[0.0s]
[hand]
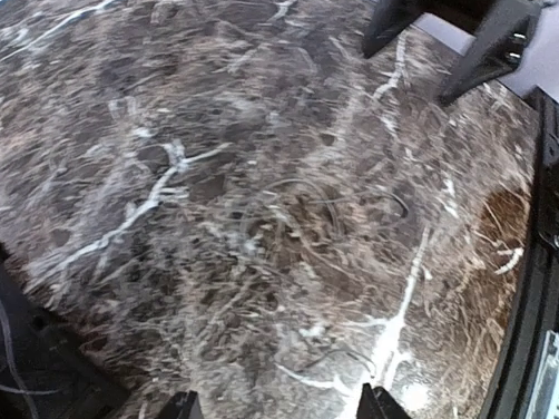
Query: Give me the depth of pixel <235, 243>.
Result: Roughly 28.9 cm from the viewpoint.
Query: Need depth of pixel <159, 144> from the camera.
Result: Looks like 31.2 cm.
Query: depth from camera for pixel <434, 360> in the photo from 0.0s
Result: Looks like 28.0 cm.
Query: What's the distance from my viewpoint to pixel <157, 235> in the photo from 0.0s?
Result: Roughly 27.8 cm from the viewpoint.
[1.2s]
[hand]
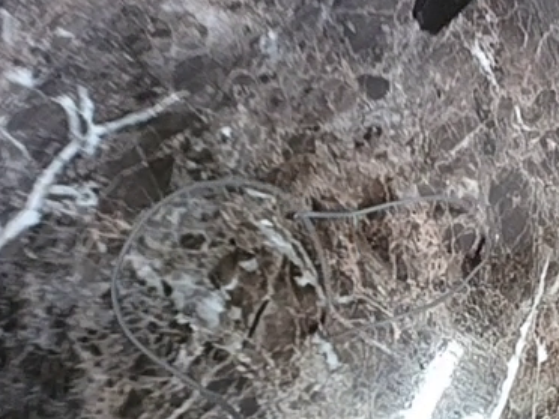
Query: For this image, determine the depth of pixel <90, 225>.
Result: 19.8 cm or so.
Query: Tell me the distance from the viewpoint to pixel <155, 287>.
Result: I'd say 19.6 cm.
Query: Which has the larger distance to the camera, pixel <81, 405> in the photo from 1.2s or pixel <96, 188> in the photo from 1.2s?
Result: That's pixel <96, 188> in the photo from 1.2s.
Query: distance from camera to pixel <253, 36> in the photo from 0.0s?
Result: Looks like 40.0 cm.
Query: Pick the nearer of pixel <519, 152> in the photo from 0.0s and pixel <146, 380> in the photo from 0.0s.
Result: Going with pixel <146, 380> in the photo from 0.0s.
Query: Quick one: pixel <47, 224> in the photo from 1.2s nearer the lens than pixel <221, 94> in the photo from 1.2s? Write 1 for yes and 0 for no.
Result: 1
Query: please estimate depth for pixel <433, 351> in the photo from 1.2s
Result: Estimated at 20.9 cm.
